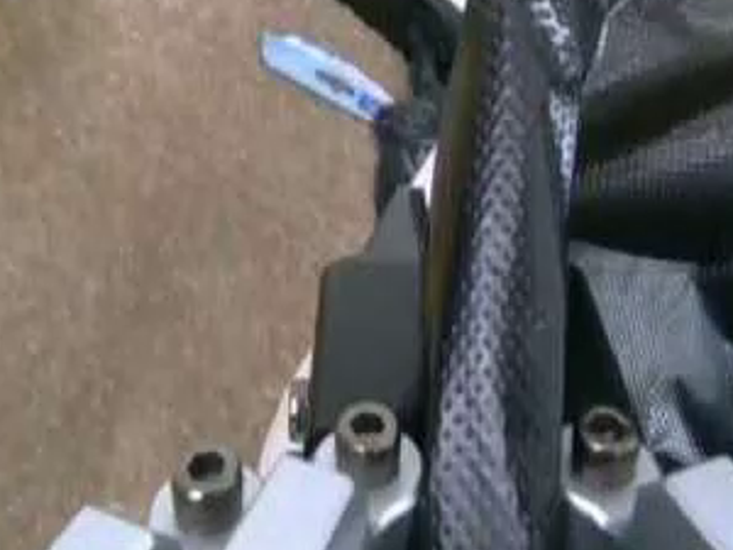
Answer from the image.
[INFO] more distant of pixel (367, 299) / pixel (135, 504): Pixel (135, 504)
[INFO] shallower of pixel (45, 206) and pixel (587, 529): Pixel (587, 529)
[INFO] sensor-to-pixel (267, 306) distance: 47cm
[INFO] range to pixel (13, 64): 41cm
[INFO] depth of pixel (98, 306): 41cm
